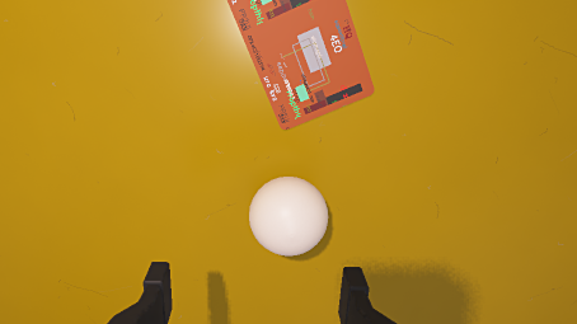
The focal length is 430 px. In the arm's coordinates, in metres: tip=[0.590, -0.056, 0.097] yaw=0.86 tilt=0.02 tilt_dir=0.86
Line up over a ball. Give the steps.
Ball: pixel (289, 216)
Spot straight below the gripper: (254, 235)
Offset right in the image ≈ 0.016 m
Offset up in the image ≈ 0.017 m
Image right, in the arm's axes = (cos(yaw), sin(yaw)) = (cos(0.86), sin(0.86)) = (0.652, 0.758)
Image up, in the arm's axes = (-sin(yaw), cos(yaw)) = (-0.758, 0.652)
Move = offset right × image right + offset up × image up = 0.016 × (0.652, 0.758) + 0.017 × (-0.758, 0.652) = (-0.002, 0.023) m
Goal = tip + move = (0.590, -0.056) + (-0.002, 0.023) = (0.588, -0.033) m
Distance to move = √((-0.002)² + 0.023²) = 0.023 m
Already lined up (within 0.02 m)? 0.023 ≥ 0.02, so no
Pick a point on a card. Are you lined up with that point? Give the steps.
Card: pixel (298, 28)
Spot straight below the gripper: (254, 235)
Offset right in the image ≈ 0.020 m
Offset up in the image ≈ 0.103 m
Image right, in the arm's axes = (cos(yaw), sin(yaw)) = (cos(0.86), sin(0.86)) = (0.652, 0.758)
Image up, in the arm's axes = (-sin(yaw), cos(yaw)) = (-0.758, 0.652)
Move = offset right × image right + offset up × image up = 0.020 × (0.652, 0.758) + 0.103 × (-0.758, 0.652) = (-0.065, 0.082) m
Goal = tip + move = (0.590, -0.056) + (-0.065, 0.082) = (0.525, 0.026) m
Distance to move = √((-0.065)² + 0.082²) = 0.105 m
Lined up (within 0.02 m)? 0.105 ≥ 0.02, so no
